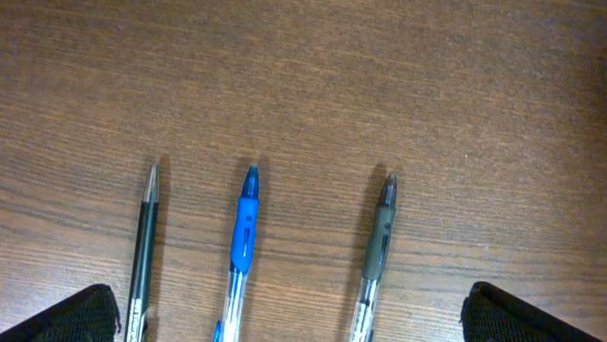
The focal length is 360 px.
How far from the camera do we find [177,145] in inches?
7.72

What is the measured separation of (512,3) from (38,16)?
256mm

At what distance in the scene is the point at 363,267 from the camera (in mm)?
196

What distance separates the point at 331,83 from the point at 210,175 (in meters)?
0.083

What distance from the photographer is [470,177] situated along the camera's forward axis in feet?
0.658

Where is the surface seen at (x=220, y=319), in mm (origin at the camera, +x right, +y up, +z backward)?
(-47, -85, -202)

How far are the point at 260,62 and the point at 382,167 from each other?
88mm

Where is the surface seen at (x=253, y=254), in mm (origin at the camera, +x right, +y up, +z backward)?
(-28, -46, -200)

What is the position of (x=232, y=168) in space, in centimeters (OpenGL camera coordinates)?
(-3.9, 0.1, -19.7)

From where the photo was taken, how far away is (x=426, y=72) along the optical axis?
19.7cm

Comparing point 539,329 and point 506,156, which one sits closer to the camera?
point 539,329

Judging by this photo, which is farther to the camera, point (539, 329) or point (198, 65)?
point (198, 65)

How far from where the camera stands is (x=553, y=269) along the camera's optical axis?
205 millimetres

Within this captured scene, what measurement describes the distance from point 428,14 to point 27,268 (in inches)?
10.40

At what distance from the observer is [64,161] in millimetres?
195

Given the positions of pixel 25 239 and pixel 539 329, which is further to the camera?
pixel 25 239

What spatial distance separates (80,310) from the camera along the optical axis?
0.255 ft

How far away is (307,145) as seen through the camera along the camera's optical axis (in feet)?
0.648

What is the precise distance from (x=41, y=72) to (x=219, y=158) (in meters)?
0.108

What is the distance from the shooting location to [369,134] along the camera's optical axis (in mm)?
198

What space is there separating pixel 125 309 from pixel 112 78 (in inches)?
5.12
